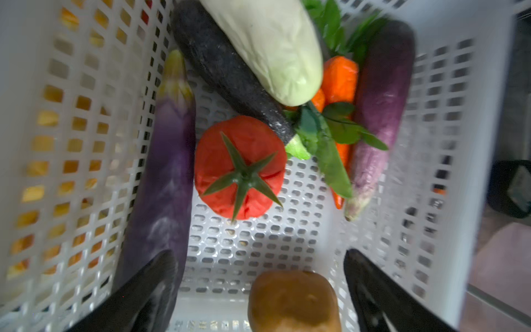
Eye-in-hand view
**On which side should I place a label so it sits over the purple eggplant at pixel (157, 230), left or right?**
left

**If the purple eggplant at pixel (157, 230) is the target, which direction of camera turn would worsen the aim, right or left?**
right

